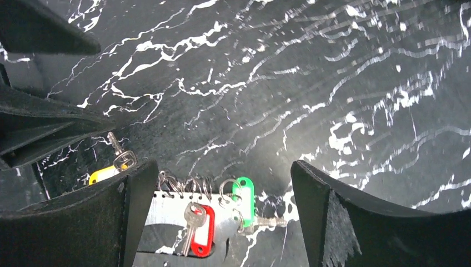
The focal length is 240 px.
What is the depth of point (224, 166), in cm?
25.7
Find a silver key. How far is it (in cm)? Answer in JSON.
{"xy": [195, 211], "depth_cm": 23.9}
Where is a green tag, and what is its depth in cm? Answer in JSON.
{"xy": [246, 192], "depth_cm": 24.8}
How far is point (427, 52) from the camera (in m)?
0.249
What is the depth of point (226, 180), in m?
0.254
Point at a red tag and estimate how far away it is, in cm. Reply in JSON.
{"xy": [201, 242], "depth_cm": 23.4}
